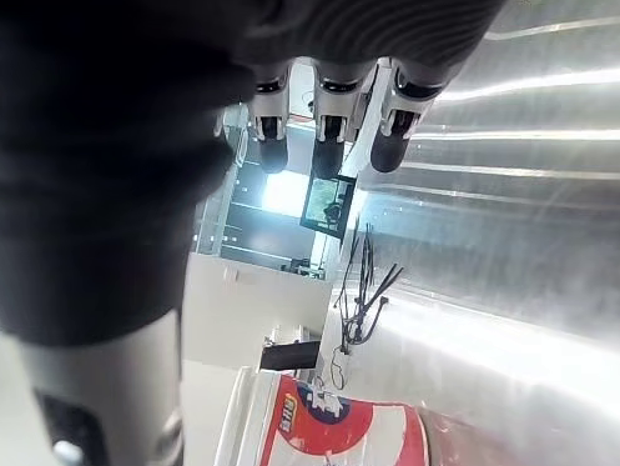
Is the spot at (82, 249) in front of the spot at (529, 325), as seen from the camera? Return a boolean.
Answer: true
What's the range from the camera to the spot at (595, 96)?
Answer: 5.1 inches
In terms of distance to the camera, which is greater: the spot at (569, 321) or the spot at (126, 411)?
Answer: the spot at (569, 321)
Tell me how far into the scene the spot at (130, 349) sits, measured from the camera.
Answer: 2.3 inches
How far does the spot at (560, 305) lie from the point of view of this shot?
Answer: 5.0 inches
